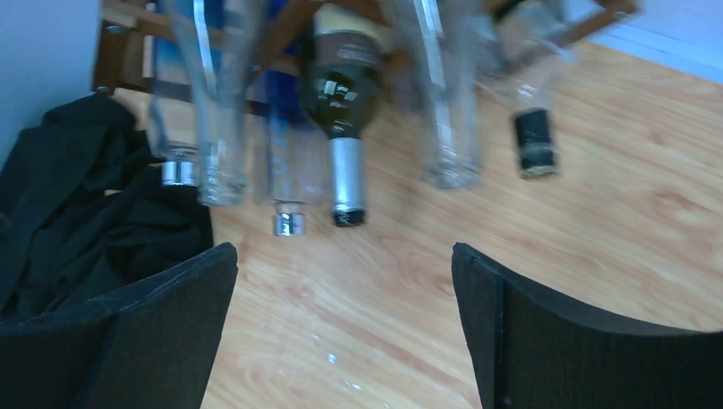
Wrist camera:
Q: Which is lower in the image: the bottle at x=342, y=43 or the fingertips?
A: the fingertips
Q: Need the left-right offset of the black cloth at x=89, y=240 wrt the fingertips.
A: 31.3 cm to the left
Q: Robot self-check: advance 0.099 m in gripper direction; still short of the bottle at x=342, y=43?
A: yes
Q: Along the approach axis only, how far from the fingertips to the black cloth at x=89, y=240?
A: 16.1 cm
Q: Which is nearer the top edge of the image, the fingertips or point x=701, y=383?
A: the fingertips
